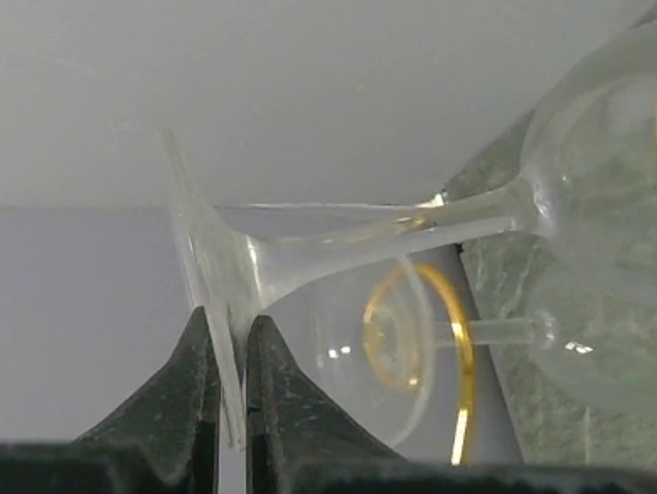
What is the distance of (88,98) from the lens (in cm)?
37.5

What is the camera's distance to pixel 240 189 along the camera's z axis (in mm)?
518

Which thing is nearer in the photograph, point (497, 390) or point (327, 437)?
point (327, 437)

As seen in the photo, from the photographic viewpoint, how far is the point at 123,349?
0.445m

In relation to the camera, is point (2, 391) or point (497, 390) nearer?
point (2, 391)

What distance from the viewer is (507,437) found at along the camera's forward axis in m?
0.554

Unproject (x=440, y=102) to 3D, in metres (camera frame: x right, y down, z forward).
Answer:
(0.078, -0.103, 0.479)

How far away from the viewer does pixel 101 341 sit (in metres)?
0.440

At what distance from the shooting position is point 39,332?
0.423 metres

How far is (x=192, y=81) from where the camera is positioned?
38.7 cm

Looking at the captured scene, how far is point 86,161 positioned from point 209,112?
0.091 m

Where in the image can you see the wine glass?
(415, 233)

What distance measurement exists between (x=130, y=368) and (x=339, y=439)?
0.391 m

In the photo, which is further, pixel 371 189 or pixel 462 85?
pixel 371 189

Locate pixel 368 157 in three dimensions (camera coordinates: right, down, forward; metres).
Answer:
(0.030, -0.070, 0.525)

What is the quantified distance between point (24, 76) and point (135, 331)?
192mm

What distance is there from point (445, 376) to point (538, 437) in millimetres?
85

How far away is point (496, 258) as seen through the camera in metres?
0.545
